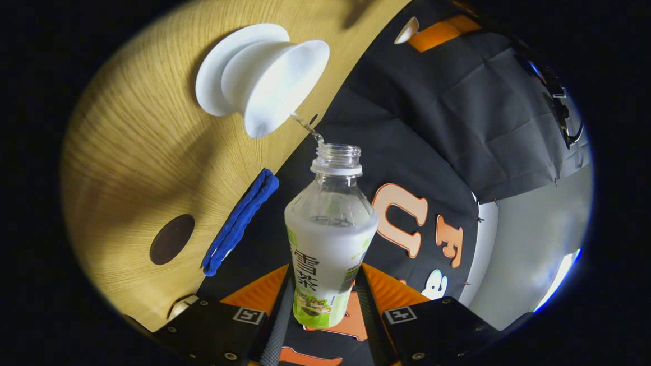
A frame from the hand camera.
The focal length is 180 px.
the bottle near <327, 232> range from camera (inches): 3.3
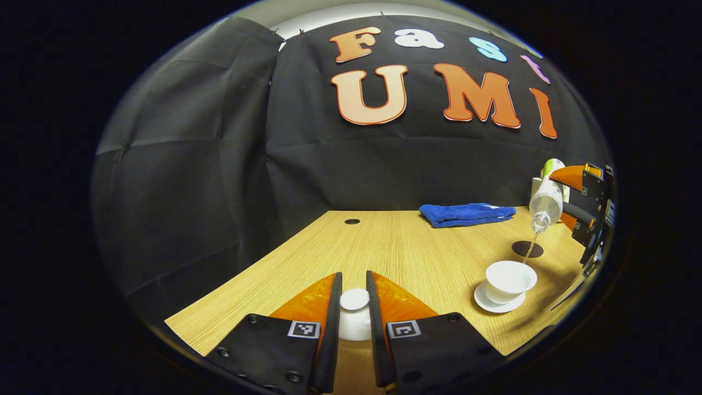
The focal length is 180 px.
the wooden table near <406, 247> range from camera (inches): 16.3
